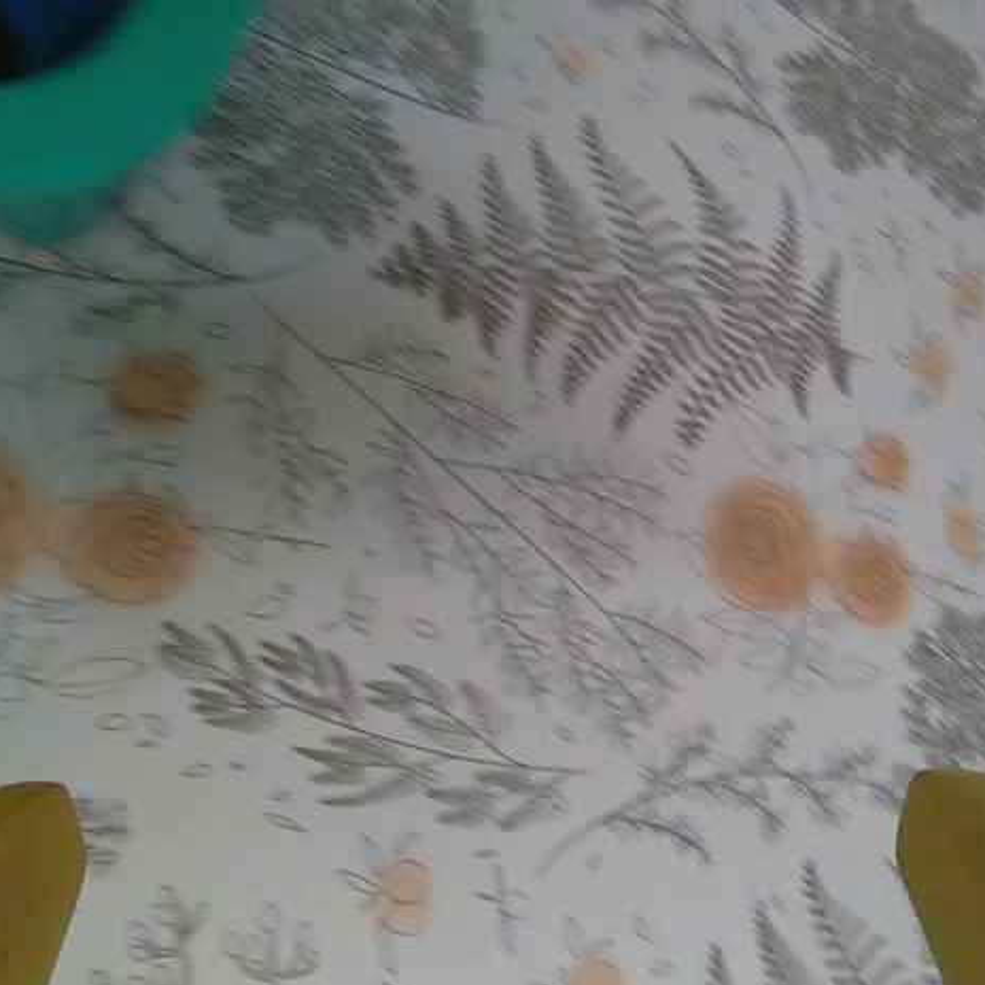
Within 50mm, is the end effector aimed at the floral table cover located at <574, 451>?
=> yes
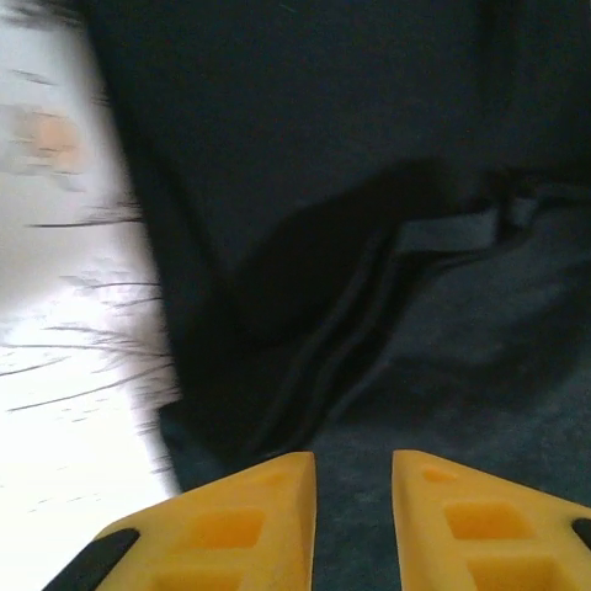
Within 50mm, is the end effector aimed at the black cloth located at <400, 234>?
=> yes
